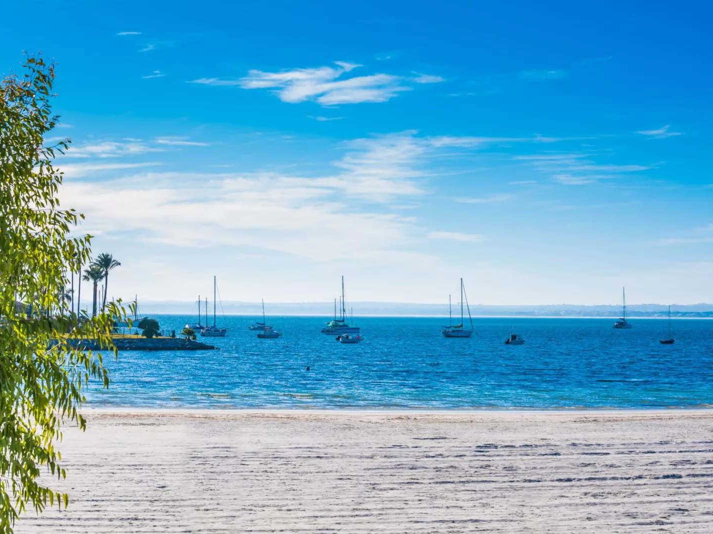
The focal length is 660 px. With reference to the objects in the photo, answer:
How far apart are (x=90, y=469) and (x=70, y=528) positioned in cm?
410

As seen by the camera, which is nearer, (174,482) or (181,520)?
(181,520)

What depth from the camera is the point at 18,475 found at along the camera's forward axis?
6.23 metres

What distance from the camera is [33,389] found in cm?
594

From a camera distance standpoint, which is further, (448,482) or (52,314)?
(448,482)

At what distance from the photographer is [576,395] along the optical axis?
146ft

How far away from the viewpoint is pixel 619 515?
11456 millimetres

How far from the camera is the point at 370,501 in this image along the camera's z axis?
1203 centimetres

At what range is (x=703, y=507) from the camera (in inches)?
468

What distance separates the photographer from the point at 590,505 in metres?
12.0

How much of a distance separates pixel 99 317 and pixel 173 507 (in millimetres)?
6773

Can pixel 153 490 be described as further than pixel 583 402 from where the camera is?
No

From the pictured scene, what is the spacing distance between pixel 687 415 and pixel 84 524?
967 inches

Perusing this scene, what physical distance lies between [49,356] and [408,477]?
9396mm

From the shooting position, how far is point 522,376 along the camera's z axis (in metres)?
59.4

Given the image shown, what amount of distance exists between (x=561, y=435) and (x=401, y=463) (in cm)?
671

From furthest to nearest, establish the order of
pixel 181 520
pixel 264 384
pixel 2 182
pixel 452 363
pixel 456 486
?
pixel 452 363, pixel 264 384, pixel 456 486, pixel 181 520, pixel 2 182

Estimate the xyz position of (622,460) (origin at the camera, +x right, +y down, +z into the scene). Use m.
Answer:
(6.31, 4.60, 15.78)

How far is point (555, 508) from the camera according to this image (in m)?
11.8

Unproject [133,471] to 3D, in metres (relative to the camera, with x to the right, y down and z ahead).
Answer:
(-4.83, 4.43, 14.15)

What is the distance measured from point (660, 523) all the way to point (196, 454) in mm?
10335

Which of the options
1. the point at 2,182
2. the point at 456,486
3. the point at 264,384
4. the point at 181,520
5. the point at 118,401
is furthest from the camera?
the point at 264,384

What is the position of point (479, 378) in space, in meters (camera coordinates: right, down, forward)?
(10.58, 9.62, 57.06)
